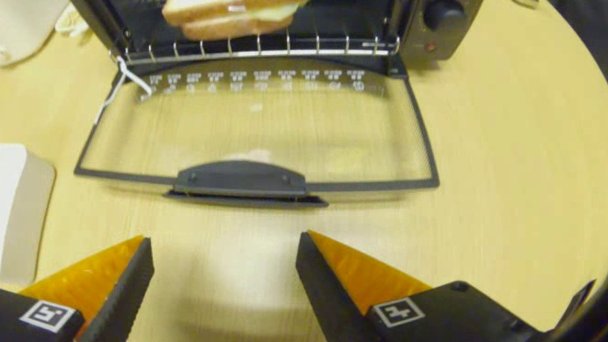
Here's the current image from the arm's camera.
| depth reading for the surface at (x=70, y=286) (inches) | 3.1 |
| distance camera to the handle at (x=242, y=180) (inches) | 7.2 |
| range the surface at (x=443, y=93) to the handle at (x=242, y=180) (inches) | 8.8 |
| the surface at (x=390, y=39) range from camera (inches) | 9.0 |
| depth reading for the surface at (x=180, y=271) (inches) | 7.6 |
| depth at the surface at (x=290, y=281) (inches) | 7.8 |
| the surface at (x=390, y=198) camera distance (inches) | 8.9 |
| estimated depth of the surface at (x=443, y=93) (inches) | 10.6 |
